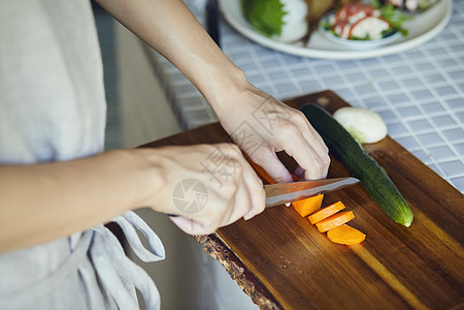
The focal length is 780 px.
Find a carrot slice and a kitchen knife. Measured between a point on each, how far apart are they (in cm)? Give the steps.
Carrot slice: pixel (345, 235), depth ≈ 88.0 cm
Kitchen knife: pixel (302, 189), depth ≈ 88.3 cm
Difference across the image ≈ 7.0 cm
Depth difference = 88.3 - 88.0 = 0.3 cm
Straight-line distance = sqrt(difference across the image^2 + depth difference^2) = sqrt(7.0^2 + 0.3^2) = 7.0 cm
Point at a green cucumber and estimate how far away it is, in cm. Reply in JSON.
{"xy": [360, 164], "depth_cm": 95.8}
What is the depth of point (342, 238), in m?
0.877
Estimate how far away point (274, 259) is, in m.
0.861
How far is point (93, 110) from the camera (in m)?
0.755
